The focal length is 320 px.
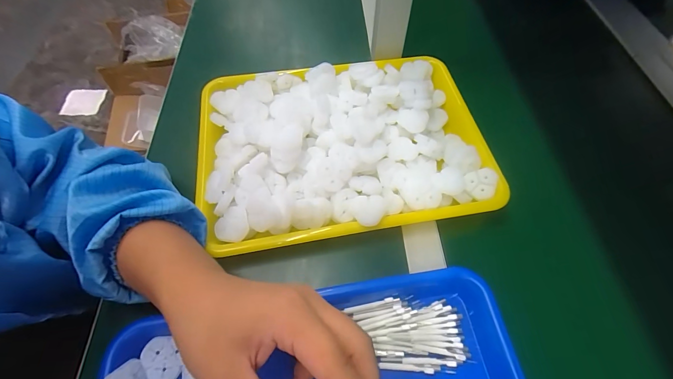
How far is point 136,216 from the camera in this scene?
0.863ft

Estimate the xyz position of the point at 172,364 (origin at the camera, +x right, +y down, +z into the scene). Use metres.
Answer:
(-0.137, 0.147, 0.278)

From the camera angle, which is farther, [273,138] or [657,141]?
[657,141]

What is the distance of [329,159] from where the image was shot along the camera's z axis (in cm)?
34.5

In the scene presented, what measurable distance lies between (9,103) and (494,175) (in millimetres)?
473

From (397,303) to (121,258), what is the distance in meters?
0.234

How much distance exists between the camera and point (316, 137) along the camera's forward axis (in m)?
0.387

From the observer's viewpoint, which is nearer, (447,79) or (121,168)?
(121,168)

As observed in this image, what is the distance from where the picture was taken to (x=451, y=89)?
1.412 feet

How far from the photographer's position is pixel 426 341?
281mm

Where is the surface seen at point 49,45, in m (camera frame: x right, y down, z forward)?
(-1.182, -0.598, 1.347)

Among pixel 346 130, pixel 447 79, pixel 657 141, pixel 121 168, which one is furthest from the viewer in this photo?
pixel 657 141

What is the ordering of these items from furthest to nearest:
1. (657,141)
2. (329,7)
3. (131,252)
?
(329,7), (657,141), (131,252)

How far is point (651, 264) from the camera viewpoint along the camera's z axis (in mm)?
992

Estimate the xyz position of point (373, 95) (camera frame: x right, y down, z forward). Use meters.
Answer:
(0.048, -0.120, 0.399)

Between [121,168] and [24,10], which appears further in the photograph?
[24,10]

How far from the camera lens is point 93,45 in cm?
133.3

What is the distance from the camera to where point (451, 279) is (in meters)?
0.297

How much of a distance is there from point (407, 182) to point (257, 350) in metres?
0.225

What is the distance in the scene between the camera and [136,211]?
0.262 meters

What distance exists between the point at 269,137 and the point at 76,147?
176mm

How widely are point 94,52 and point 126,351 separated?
1.460 metres
